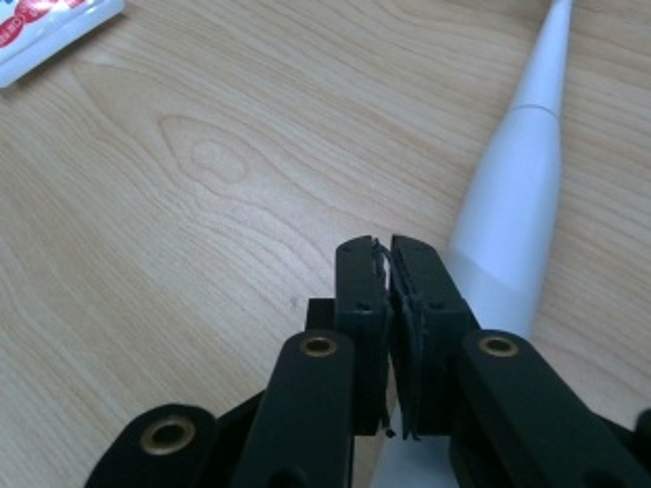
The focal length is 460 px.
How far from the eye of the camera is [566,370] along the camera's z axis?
0.370 feet

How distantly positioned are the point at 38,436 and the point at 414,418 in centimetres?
10.7

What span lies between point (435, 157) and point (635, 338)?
0.251 ft

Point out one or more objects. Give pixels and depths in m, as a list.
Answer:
- toothbrush handle (516, 190): 0.124 m

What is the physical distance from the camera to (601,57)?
0.507 feet

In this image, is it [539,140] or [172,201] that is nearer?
[539,140]

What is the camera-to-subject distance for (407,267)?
0.087 metres

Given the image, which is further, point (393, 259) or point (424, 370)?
point (393, 259)

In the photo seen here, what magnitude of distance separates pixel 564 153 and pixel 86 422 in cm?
16.1

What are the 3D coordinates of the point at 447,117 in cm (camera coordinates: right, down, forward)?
(4.2, -4.3, 15.2)

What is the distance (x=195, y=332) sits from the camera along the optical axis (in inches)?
5.17

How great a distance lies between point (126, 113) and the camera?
0.571 ft

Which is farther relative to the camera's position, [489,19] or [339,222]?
[489,19]

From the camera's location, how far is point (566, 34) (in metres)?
0.156

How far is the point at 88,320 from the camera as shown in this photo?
13.8 cm

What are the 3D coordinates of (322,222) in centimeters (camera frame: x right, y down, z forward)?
(-0.1, -0.7, 14.2)

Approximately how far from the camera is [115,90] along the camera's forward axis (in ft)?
0.590

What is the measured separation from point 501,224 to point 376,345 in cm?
6.3
